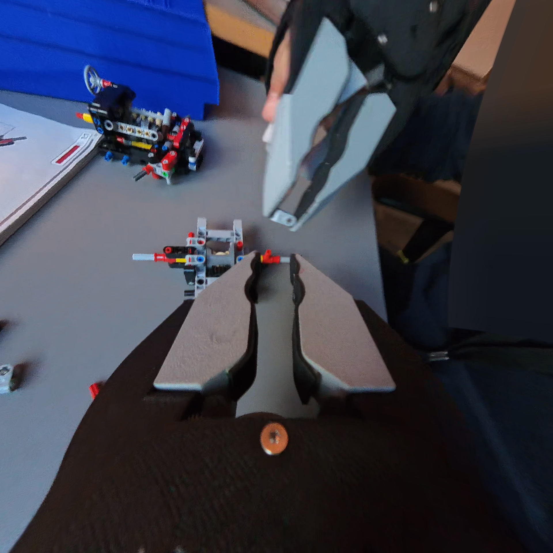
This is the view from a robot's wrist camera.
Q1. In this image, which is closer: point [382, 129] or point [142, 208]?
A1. point [382, 129]

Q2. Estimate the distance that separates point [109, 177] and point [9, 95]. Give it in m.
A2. approx. 0.157 meters

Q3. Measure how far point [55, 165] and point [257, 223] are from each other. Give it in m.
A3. approx. 0.194 meters

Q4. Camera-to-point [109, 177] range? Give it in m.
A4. approx. 0.231 meters

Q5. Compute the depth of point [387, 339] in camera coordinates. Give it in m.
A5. approx. 0.077 meters

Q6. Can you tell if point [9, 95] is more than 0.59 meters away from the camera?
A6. no

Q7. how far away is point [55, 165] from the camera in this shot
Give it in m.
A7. approx. 0.216 meters

